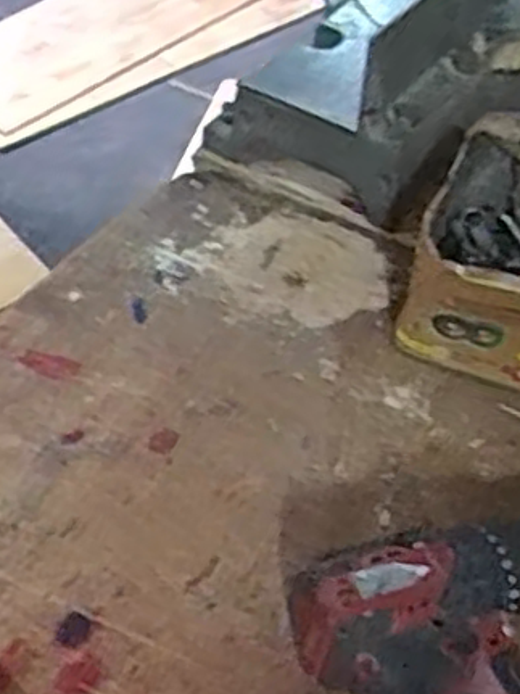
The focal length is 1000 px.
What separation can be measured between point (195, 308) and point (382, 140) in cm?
15.3

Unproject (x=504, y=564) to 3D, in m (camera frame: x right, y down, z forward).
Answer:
(0.108, 0.096, 0.437)

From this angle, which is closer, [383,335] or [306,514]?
[306,514]

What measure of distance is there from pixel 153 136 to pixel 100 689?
155.6cm

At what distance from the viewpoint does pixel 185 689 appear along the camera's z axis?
0.449 meters

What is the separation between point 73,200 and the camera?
1.870 meters

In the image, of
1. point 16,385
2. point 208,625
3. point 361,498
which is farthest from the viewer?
point 16,385

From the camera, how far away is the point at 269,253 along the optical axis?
25.36 inches

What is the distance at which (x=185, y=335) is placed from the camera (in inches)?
23.71

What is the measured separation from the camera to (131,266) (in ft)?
2.127

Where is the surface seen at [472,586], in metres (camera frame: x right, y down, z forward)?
(0.092, 0.104, 0.428)

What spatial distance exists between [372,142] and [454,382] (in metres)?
0.163

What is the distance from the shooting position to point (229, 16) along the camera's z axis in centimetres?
207.8

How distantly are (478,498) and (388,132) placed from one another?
23.5 cm

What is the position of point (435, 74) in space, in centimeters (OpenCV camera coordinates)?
(11.2, -17.2, 65.8)

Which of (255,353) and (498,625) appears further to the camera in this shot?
(255,353)

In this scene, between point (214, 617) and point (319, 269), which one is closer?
point (214, 617)

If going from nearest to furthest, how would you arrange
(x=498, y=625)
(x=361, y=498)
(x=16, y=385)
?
(x=498, y=625) → (x=361, y=498) → (x=16, y=385)

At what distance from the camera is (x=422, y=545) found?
43.4 cm

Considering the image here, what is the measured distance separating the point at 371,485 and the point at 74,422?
0.558 ft

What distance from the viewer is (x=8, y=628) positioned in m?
0.473

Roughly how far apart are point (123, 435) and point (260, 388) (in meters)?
0.083

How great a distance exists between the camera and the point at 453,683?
1.327ft
